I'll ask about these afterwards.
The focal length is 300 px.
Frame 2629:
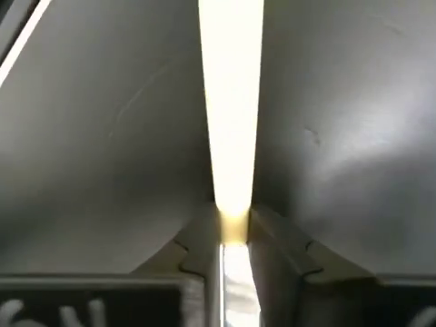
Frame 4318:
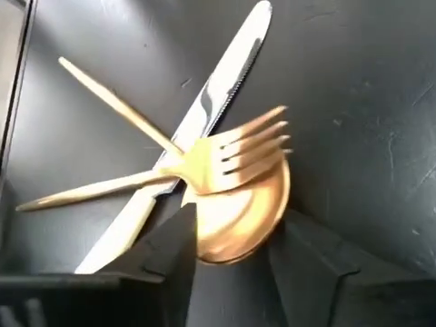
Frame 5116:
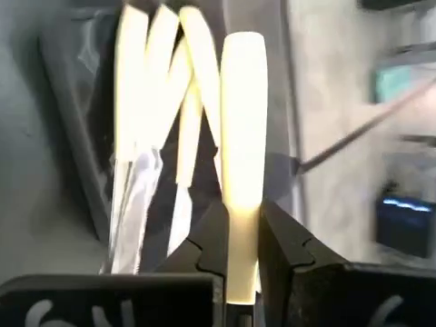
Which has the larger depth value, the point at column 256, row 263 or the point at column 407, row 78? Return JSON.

{"estimate": "point at column 407, row 78"}

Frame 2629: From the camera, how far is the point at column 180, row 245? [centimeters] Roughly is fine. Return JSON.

{"estimate_cm": 7}

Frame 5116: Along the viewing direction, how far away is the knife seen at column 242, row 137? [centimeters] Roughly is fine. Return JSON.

{"estimate_cm": 10}

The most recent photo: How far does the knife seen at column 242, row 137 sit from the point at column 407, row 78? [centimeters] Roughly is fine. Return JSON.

{"estimate_cm": 332}

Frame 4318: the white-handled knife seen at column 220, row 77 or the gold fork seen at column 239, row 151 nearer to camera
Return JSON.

{"estimate": "gold fork"}

